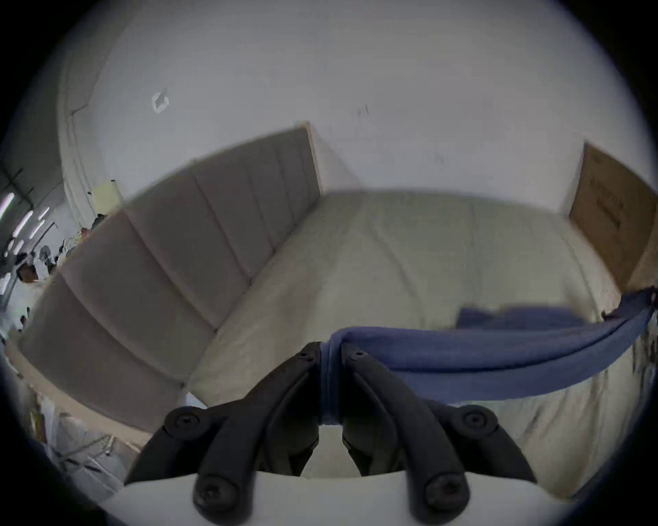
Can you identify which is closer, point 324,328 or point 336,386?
point 336,386

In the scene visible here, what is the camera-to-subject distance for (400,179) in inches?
32.32

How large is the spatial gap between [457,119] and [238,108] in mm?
1052

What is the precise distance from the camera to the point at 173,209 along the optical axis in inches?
10.94

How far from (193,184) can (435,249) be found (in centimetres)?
60.5

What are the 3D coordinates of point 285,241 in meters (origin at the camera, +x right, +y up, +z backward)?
(-0.148, 0.075, -0.647)

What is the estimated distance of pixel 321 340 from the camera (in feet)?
1.150

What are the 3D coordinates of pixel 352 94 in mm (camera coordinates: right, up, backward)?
(95, 711, -612)

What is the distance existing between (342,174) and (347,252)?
1.760 ft

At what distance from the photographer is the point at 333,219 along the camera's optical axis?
70.2cm

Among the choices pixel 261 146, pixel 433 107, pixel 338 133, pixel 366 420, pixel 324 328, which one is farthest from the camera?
pixel 338 133

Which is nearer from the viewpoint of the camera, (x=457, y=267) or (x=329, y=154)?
(x=457, y=267)

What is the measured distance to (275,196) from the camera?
581 mm

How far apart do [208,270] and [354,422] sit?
0.415 metres

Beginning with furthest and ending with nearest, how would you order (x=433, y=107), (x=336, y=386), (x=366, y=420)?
(x=433, y=107), (x=336, y=386), (x=366, y=420)

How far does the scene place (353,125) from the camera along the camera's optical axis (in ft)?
2.336

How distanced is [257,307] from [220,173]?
329mm

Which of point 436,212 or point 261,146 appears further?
point 436,212

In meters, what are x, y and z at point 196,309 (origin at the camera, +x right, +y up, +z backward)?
(-0.282, -0.096, -0.345)

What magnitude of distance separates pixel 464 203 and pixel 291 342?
2.675ft

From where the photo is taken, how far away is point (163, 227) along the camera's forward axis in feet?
0.867

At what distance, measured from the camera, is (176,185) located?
0.912 feet

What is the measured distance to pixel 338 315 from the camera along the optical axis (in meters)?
0.386
